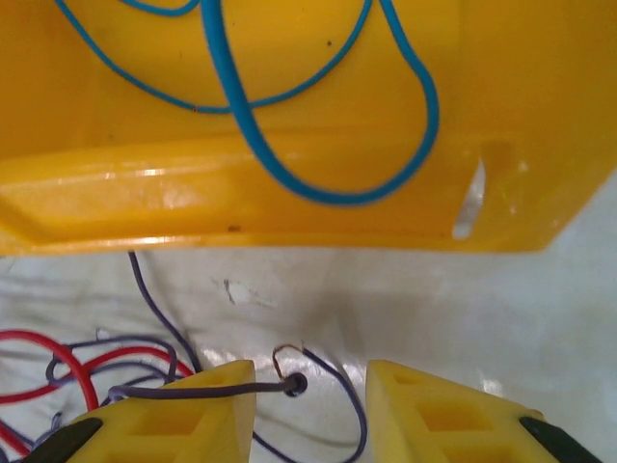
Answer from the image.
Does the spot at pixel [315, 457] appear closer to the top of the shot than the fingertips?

no

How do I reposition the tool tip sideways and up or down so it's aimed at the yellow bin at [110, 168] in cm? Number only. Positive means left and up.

(4, 5)

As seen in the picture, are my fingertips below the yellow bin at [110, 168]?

yes

